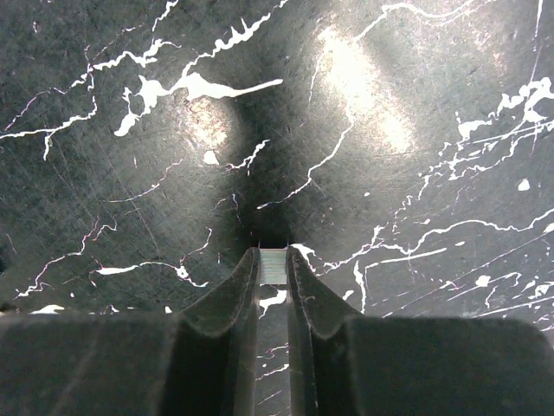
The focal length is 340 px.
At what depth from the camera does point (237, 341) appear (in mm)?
69

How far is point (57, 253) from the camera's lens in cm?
15.2

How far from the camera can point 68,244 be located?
0.150m

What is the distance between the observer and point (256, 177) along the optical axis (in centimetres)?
13.5

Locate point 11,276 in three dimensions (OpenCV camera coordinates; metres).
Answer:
(-0.125, 0.031, 0.158)

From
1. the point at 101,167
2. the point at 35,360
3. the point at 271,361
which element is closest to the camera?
the point at 35,360

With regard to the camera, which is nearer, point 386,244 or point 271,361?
point 386,244

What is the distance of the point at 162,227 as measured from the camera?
0.146 metres

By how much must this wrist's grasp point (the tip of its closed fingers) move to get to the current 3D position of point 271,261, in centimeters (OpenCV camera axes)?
(-0.1, 0.2, -0.2)

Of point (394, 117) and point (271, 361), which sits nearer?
point (394, 117)

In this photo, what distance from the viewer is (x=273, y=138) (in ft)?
0.418

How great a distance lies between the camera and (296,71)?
117 mm

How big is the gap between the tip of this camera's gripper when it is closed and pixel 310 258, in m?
0.017

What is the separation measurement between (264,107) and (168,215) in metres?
0.060

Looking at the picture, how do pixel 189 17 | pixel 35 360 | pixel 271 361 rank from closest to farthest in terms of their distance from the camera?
pixel 35 360, pixel 189 17, pixel 271 361

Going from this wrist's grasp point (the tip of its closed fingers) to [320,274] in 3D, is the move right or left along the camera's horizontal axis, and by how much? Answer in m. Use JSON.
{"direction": "right", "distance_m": 0.021}

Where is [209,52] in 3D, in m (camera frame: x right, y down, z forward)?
(-0.023, -0.053, 0.114)

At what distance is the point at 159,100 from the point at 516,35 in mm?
123

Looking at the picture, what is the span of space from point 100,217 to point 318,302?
10.5 cm

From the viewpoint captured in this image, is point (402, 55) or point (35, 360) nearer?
point (35, 360)

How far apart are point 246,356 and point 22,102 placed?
0.391 ft

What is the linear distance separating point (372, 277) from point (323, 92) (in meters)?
0.087

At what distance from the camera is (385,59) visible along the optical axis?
0.115 m

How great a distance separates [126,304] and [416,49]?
6.52 inches

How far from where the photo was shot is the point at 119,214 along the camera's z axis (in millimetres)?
143

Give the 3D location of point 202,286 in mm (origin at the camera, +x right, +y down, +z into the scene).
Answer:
(-35, 35, 160)

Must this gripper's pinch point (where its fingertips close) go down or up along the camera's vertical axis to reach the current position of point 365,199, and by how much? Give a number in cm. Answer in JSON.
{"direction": "up", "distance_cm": 2.5}
